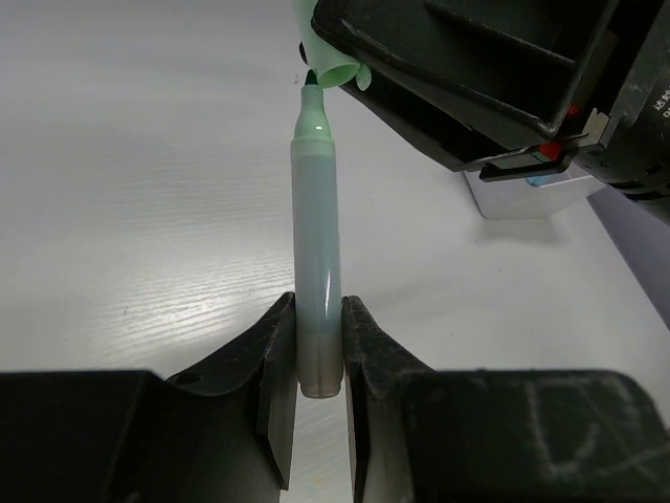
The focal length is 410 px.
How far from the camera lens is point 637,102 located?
0.431 ft

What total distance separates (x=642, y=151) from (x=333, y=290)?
0.431 feet

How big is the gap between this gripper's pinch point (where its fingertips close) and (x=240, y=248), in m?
0.188

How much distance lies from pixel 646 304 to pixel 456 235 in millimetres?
359

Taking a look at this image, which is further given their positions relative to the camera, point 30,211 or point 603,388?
point 30,211

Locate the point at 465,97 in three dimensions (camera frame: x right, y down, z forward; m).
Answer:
(0.039, -0.049, 0.125)

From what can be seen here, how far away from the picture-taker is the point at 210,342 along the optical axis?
28.0 cm

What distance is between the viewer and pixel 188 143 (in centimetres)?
34.3

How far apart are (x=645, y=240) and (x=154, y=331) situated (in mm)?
723

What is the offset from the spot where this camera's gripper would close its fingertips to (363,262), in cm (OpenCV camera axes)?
(2.9, -1.2, 22.5)

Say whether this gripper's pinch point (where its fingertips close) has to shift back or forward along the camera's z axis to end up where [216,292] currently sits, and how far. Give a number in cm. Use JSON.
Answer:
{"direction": "forward", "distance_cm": 14.7}

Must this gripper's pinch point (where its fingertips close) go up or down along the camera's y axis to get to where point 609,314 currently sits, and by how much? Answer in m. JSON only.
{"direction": "down", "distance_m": 0.059}

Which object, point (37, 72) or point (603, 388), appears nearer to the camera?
point (603, 388)

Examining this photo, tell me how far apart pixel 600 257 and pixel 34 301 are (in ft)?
2.167

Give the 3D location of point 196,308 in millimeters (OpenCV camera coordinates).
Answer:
(-99, 36, 285)

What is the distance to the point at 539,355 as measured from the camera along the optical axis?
0.431 meters

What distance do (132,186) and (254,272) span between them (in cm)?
11.1

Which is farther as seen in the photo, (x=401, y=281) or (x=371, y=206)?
(x=371, y=206)

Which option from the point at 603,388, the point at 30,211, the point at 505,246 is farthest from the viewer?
the point at 505,246

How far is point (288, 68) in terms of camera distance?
44.6cm

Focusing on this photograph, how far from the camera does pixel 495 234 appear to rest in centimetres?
49.1

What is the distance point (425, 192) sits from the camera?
463mm

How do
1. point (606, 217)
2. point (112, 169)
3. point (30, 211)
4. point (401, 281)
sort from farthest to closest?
point (606, 217)
point (401, 281)
point (112, 169)
point (30, 211)

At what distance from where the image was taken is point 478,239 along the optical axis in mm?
470

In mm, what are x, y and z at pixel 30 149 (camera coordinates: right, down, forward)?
(-212, -74, 279)

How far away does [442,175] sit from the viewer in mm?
493

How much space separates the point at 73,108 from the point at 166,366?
0.686ft
